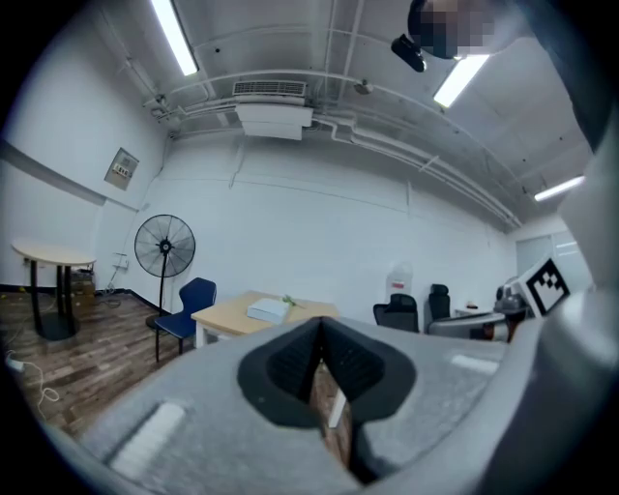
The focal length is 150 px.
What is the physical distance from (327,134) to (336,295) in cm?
264.9

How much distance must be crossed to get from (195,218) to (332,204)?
2.069 metres

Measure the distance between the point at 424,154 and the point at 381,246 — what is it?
4.870 feet

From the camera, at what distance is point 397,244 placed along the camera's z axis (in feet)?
6.651

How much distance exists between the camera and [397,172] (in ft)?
7.324

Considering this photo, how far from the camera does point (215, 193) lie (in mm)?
1917

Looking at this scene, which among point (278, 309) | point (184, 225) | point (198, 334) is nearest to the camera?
point (198, 334)

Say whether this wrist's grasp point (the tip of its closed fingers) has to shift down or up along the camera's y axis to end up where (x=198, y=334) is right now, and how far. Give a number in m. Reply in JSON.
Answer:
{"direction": "down", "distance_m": 0.501}

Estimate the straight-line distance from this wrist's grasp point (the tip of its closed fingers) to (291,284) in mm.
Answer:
1796

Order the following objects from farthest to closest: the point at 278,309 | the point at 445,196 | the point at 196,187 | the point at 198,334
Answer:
the point at 445,196 > the point at 196,187 > the point at 278,309 > the point at 198,334

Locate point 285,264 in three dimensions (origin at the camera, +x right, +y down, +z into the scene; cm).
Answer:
(-37.1, 24.0, 185.6)

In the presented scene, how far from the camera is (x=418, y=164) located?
1.785 meters

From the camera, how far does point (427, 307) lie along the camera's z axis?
1868 mm

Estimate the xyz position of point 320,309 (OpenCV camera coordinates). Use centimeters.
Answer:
(6.7, 71.1, 153.9)

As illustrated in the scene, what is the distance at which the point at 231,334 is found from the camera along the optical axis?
27.94 inches

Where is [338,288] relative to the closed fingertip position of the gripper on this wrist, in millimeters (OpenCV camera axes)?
(301, 510, 1756)

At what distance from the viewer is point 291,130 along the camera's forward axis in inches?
68.60

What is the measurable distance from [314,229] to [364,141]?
4.599 feet

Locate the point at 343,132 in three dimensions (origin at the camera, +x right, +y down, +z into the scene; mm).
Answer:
(425, -1646, 1793)

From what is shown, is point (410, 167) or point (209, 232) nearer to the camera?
point (209, 232)

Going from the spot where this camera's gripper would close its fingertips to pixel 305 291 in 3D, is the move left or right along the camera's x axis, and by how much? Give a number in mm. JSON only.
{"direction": "left", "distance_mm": 129}

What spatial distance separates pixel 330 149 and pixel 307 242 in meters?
1.636

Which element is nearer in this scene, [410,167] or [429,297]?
[429,297]

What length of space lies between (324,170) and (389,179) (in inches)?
43.85

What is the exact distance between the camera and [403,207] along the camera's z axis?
2.131 m

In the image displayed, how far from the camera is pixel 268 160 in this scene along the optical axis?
2066 mm
